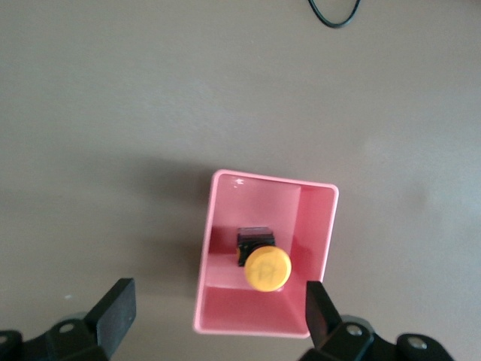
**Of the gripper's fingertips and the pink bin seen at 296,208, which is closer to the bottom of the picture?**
The gripper's fingertips

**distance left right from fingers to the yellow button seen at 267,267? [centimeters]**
3.3 cm to the right

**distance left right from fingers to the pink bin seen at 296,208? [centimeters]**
7.2 cm to the right

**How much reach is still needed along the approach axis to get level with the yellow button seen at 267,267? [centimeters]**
Approximately 7.4 cm

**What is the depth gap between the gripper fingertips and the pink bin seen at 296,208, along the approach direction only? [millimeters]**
Approximately 157 mm

